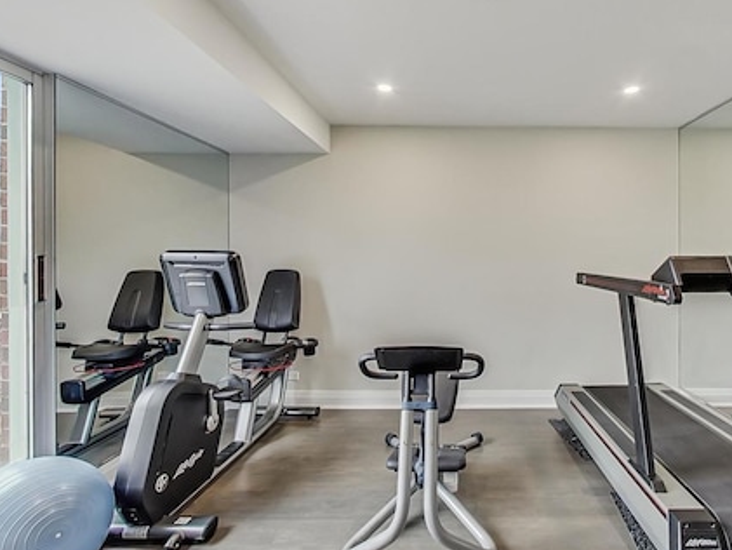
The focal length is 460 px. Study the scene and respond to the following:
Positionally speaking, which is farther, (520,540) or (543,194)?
(543,194)

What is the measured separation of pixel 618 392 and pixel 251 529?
9.25 ft

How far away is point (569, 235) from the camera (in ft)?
13.0

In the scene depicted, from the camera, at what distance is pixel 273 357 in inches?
142

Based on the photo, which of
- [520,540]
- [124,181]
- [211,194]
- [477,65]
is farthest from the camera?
[211,194]

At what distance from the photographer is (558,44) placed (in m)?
2.38

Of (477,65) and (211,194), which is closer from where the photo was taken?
(477,65)

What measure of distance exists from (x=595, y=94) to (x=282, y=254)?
3001 mm

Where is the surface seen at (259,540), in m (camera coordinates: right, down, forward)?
(-0.48, 1.28, 2.38)

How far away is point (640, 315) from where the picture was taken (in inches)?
153

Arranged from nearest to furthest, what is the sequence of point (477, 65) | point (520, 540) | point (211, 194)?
point (520, 540) < point (477, 65) < point (211, 194)

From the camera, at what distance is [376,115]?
12.8 feet

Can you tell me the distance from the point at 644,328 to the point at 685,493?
2.37 m

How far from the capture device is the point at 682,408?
122 inches

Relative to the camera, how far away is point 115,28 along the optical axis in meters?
2.08

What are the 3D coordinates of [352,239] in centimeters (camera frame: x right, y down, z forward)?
(-9, -34, 432)

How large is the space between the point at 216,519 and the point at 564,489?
6.24 ft

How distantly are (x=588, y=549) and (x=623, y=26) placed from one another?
2.60m

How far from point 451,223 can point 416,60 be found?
1730 mm

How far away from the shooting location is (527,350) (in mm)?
4081

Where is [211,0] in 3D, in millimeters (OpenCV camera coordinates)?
(-697, -1285, 2244)

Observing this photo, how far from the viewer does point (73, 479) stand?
7.09ft

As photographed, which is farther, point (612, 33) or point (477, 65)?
point (477, 65)
